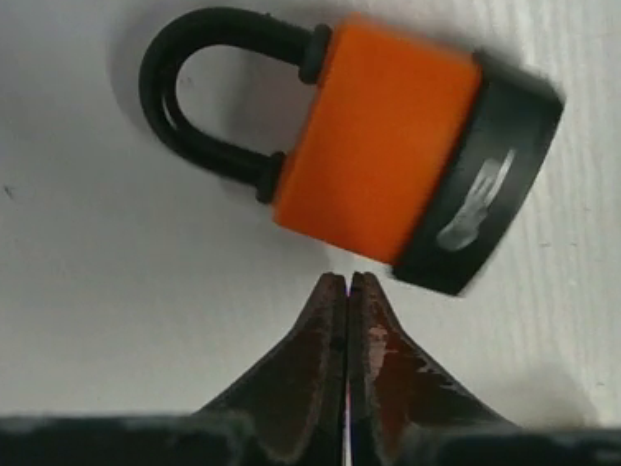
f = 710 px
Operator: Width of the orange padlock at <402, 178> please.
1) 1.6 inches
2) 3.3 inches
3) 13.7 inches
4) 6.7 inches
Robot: 1)
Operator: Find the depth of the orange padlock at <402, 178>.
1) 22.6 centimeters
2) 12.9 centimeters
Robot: 2)
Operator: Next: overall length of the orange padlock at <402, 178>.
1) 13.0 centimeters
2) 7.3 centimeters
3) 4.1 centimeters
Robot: 2)
